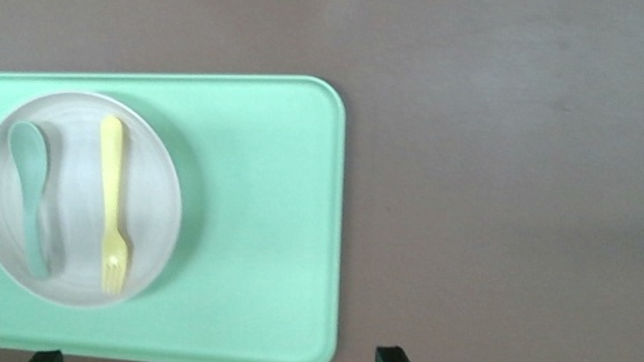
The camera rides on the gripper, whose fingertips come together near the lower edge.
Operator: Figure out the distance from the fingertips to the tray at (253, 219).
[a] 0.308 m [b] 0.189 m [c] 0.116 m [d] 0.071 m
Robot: [a] 0.308 m
